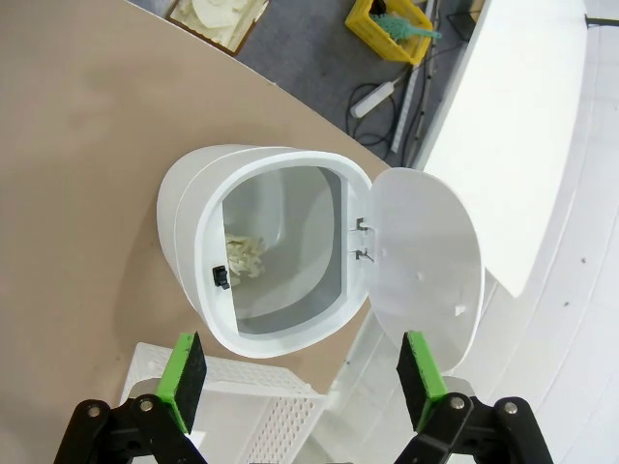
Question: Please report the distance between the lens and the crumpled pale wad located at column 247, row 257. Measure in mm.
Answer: 342mm from the camera.

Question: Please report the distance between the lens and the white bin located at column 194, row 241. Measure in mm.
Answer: 177mm from the camera.

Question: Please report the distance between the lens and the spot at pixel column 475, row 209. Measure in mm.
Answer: 568mm from the camera.

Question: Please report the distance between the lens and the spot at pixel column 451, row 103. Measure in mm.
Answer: 479mm from the camera.

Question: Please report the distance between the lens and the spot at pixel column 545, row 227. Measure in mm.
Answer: 800mm from the camera.

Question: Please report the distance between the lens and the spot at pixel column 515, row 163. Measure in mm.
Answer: 621mm from the camera.

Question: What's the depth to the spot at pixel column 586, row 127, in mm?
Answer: I'd say 1040mm.

